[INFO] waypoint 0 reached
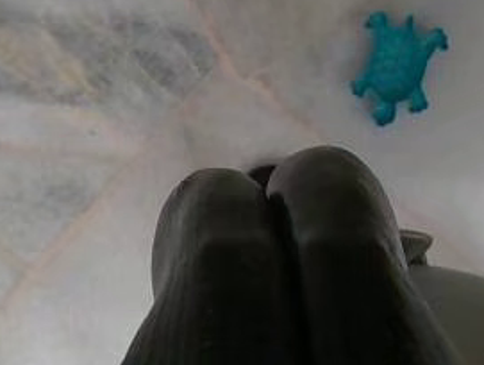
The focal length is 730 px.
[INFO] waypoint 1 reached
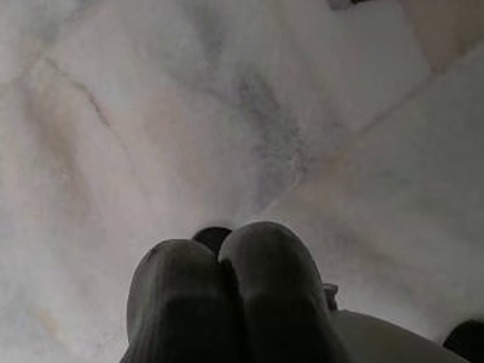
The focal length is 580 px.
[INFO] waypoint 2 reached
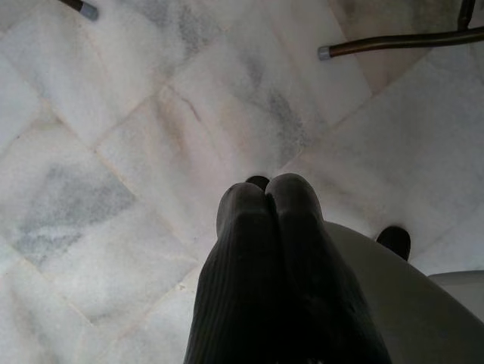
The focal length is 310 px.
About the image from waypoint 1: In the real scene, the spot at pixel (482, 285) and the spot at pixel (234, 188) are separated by 0.293 metres, point to point.
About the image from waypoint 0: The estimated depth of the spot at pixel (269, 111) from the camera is 0.643 metres.
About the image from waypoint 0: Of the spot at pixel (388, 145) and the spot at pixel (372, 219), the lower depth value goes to the spot at pixel (372, 219).
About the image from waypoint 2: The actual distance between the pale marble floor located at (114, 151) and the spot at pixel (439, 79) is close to 0.681 metres.
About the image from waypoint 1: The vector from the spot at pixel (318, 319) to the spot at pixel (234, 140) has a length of 0.572 metres.
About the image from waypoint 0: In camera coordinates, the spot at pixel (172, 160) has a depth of 0.642 metres.
